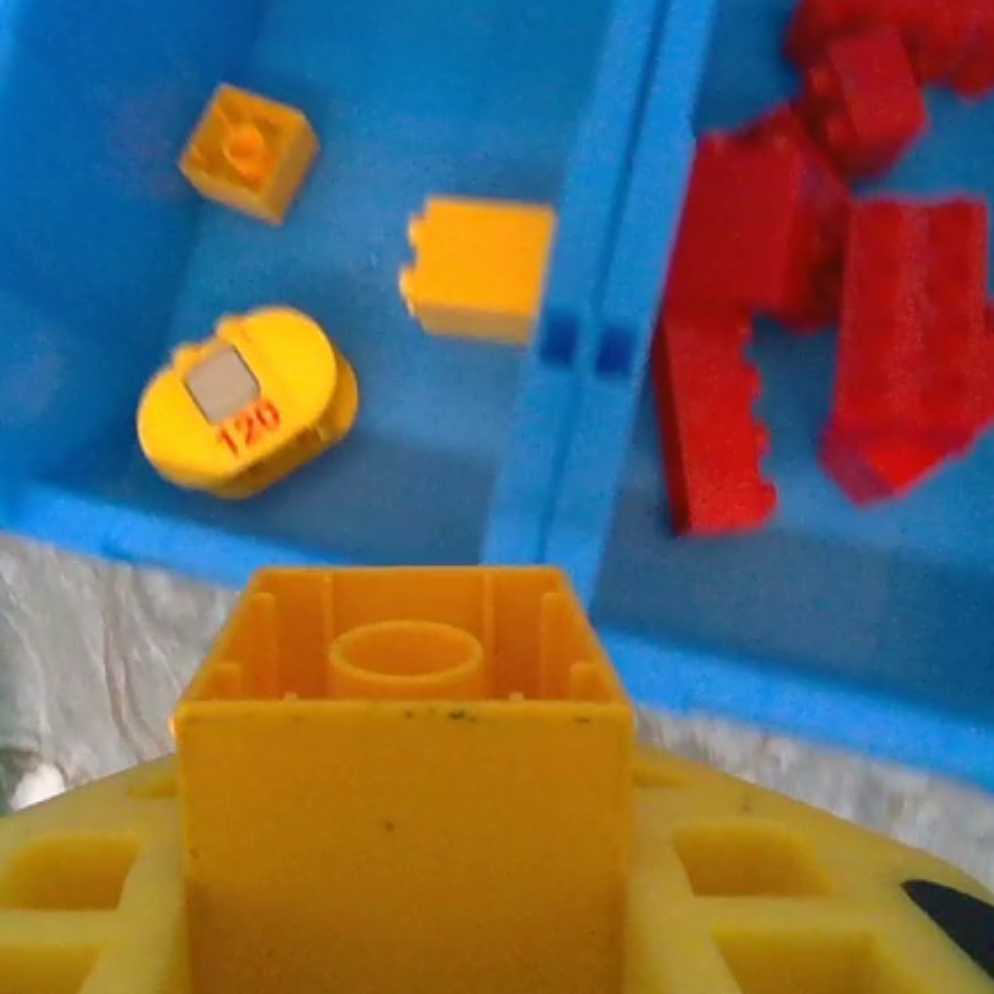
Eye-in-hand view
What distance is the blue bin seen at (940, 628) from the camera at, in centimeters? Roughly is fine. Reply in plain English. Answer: The range from the camera to the blue bin seen at (940, 628) is 25cm.
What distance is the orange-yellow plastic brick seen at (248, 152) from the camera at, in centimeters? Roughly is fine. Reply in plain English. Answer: The range from the camera to the orange-yellow plastic brick seen at (248, 152) is 29cm.
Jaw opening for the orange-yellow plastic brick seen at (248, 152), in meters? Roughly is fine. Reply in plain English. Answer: The span of the orange-yellow plastic brick seen at (248, 152) from edge to edge is 0.04m.
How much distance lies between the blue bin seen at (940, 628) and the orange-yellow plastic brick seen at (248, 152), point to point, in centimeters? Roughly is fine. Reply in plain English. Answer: The distance from the blue bin seen at (940, 628) to the orange-yellow plastic brick seen at (248, 152) is 25cm.
